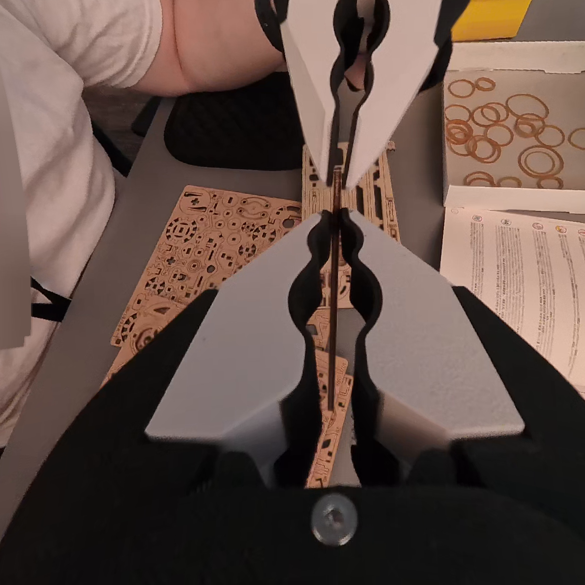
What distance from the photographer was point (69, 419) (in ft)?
1.13

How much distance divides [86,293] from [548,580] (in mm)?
399

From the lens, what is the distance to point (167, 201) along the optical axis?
40.4 centimetres

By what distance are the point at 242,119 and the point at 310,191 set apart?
120 millimetres

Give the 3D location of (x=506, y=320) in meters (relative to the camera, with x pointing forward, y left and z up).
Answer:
(0.276, -0.161, -0.019)

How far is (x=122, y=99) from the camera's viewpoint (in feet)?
5.28

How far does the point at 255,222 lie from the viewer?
1.220 ft

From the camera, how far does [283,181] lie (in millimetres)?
385

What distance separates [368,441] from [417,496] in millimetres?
249

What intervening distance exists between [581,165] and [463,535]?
0.40 m

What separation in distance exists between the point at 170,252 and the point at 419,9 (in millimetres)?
299

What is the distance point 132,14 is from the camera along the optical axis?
0.35m

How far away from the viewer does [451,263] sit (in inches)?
11.84

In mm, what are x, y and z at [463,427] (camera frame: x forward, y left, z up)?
(65, -29, -22)

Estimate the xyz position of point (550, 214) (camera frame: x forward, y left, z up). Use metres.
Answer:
(0.318, -0.234, 0.072)

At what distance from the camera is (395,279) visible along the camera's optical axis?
9.6cm

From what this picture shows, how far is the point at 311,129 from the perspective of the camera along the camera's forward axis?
141 millimetres
